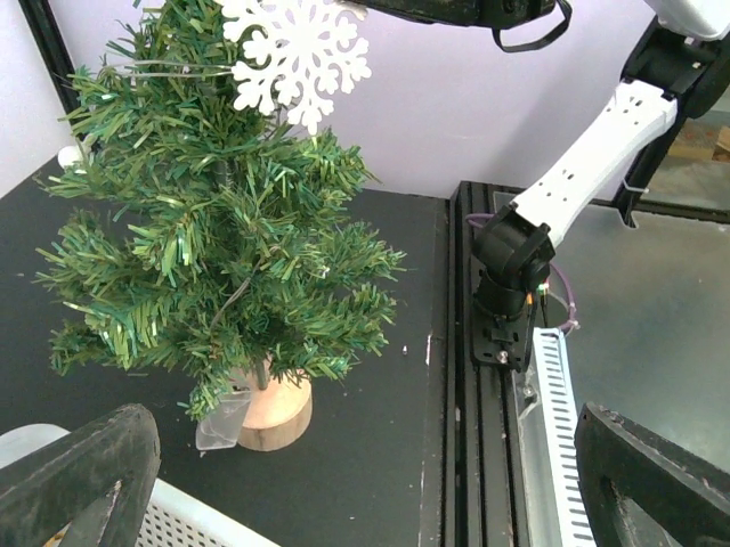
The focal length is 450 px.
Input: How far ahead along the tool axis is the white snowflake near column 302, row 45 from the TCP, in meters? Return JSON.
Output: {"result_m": 0.152}
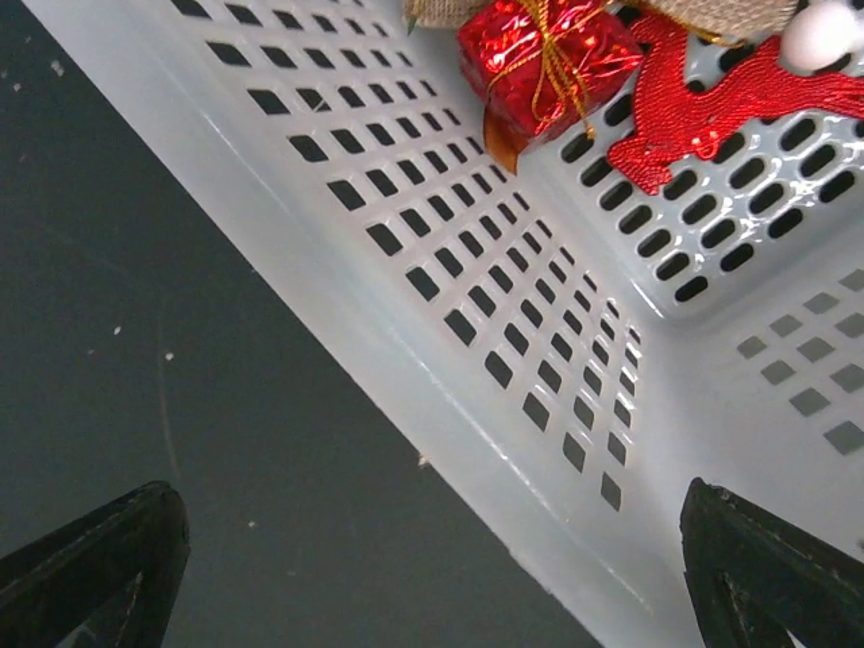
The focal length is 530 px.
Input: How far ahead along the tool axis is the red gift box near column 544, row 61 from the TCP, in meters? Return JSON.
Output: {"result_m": 0.083}
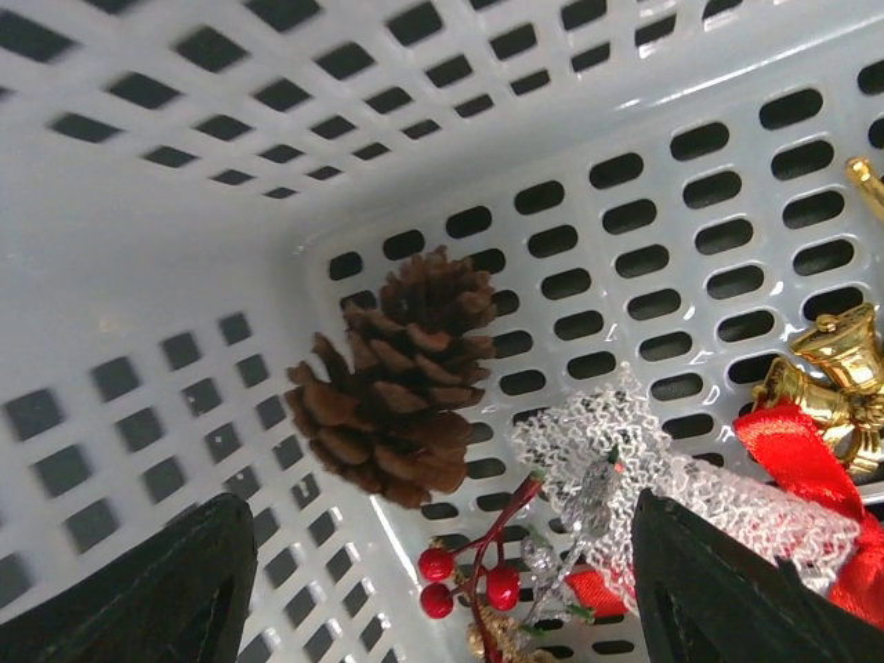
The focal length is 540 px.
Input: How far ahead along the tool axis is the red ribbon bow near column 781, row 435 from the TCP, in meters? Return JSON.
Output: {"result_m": 0.017}
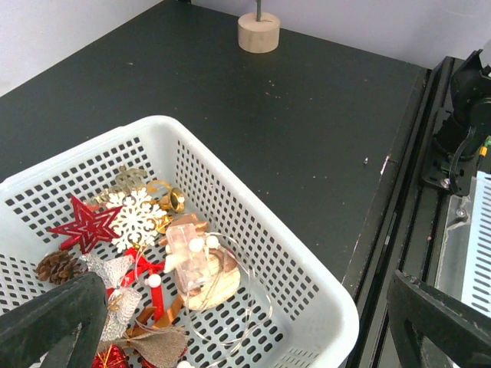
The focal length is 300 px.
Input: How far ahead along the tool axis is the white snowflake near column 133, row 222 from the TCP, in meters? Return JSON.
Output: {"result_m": 0.257}
